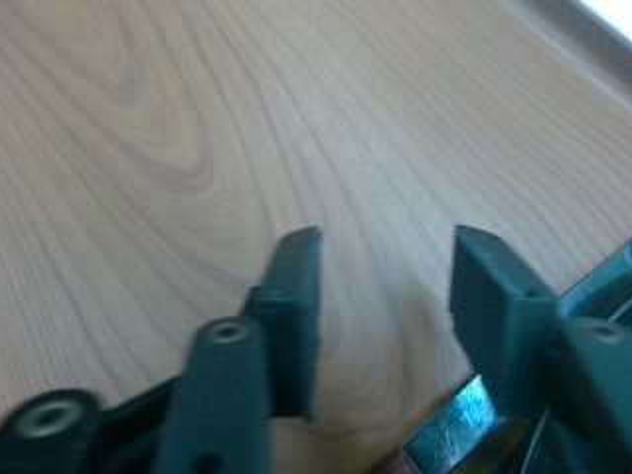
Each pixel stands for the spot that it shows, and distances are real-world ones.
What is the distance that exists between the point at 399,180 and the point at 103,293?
0.350ft

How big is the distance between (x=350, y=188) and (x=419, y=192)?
0.077 feet

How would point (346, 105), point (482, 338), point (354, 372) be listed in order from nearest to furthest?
point (482, 338), point (354, 372), point (346, 105)

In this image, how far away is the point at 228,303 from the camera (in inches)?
5.58

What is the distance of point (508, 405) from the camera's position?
74 mm

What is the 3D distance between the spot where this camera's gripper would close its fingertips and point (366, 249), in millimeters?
29

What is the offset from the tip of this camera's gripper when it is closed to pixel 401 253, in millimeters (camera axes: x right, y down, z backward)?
(11, -1, -27)

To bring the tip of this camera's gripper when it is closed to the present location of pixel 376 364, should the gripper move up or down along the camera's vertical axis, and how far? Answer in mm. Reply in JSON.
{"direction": "down", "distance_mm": 33}

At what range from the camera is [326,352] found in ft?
0.44

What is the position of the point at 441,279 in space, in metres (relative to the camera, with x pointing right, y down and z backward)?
(0.040, 0.014, -0.134)

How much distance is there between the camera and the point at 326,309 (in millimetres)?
137

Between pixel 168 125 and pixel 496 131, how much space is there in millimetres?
119

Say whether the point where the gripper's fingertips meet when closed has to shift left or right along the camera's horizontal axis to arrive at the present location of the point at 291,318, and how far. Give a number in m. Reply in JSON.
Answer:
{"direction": "left", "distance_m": 0.021}

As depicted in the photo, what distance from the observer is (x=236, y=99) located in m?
0.16

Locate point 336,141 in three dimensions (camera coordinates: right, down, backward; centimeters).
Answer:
(0.8, -3.4, -15.2)

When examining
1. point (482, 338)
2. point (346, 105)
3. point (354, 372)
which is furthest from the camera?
point (346, 105)

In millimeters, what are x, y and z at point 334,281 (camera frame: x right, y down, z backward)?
(6, 14, -139)

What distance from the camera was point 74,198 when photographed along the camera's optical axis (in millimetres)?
160

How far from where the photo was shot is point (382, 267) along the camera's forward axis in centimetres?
13.8

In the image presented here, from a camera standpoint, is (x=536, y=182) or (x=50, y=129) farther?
(x=50, y=129)

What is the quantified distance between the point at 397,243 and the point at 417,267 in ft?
0.03

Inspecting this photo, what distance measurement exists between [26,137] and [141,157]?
1.87 inches

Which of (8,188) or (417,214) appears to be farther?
(8,188)

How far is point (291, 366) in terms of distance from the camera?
0.07 metres

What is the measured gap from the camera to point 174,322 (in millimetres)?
143

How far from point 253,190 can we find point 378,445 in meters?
0.09
